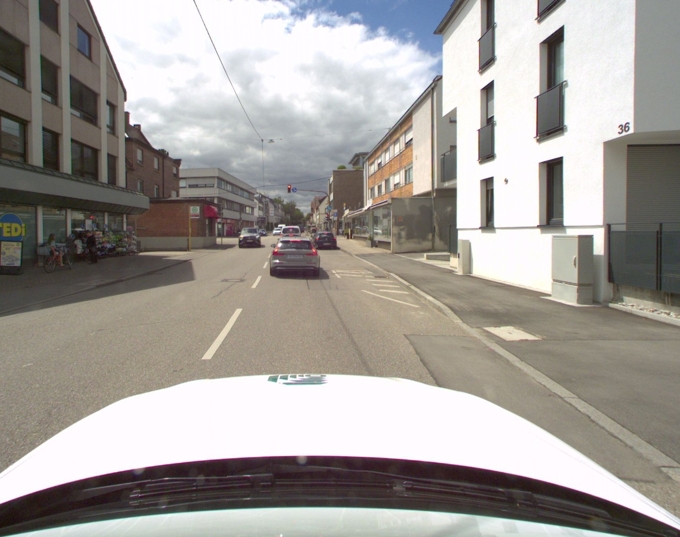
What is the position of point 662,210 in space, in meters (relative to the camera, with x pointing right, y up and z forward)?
(6.45, 1.20, 8.21)

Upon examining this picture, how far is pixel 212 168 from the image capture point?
199 ft

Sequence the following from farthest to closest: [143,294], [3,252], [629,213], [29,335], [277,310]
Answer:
[3,252] → [143,294] → [629,213] → [277,310] → [29,335]

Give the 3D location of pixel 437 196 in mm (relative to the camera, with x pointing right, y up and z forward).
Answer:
(5812, 4427, 22861)

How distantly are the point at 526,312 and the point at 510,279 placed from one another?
4.19 m

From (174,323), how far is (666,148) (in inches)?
403

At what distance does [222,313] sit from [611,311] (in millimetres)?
7199

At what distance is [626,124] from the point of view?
711 centimetres

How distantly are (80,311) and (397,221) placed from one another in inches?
724

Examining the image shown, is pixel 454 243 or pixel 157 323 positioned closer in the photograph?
pixel 157 323

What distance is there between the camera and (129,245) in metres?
20.6

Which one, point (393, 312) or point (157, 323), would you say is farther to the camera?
point (393, 312)

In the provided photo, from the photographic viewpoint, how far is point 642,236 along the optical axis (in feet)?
23.5

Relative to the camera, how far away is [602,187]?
7839 mm

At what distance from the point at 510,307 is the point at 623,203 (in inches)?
120

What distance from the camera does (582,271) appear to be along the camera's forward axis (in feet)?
26.0

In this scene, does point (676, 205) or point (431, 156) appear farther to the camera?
point (431, 156)

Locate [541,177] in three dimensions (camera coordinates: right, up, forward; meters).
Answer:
(4.95, 2.28, 9.63)

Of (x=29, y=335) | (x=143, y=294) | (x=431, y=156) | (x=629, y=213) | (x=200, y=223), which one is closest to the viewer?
(x=29, y=335)

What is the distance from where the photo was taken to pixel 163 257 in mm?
20866

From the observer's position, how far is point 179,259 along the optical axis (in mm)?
20028

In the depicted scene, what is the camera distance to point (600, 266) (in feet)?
26.4

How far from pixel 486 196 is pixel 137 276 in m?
13.0
